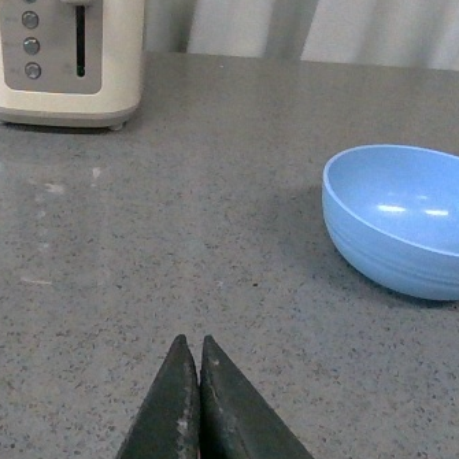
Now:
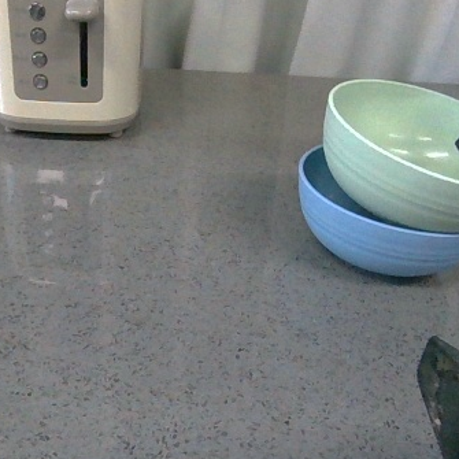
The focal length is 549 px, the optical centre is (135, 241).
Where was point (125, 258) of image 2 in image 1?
[123, 275]
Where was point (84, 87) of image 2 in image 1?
[81, 76]
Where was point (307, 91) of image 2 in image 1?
[321, 78]
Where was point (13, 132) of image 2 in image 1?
[4, 124]
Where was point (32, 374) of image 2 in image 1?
[16, 421]
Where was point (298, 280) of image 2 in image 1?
[315, 303]
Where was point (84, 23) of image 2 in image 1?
[81, 7]
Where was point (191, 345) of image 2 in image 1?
hidden
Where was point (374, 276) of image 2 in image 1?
[400, 298]
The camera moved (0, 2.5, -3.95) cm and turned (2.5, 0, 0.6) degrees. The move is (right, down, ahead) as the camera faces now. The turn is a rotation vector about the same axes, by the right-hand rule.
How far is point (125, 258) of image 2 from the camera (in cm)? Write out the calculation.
Match in image 1: (123, 275)
Lens distortion: small
With the camera's turn undone = (123, 275) rotated by (-2.5, 0, -0.6) degrees = (123, 299)
Shift in y = 299 - 258 = 41 px
Pixels from centre = 299 - 241 = 58 px
Depth = (focal length * move down - pixels from centre * move ahead) / shift = (549 * 2.5 - 58 * (-3.95)) / 41 = (1372.5 - (-229.1)) / 41 = 1601.6 / 41 = 39.1 cm
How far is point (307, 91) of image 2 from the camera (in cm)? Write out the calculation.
Match in image 1: (321, 78)
Lens distortion: small
With the camera's turn undone = (321, 78) rotated by (-2.5, 0, -0.6) degrees = (317, 102)
Shift in y = 102 - 91 = 11 px
Pixels from centre = 102 - 241 = -139 px
Depth = (focal length * move down - pixels from centre * move ahead) / shift = (549 * 2.5 - (-139) * (-3.95)) / 11 = (1372.5 - 549.05) / 11 = 823.45 / 11 = 74.9 cm
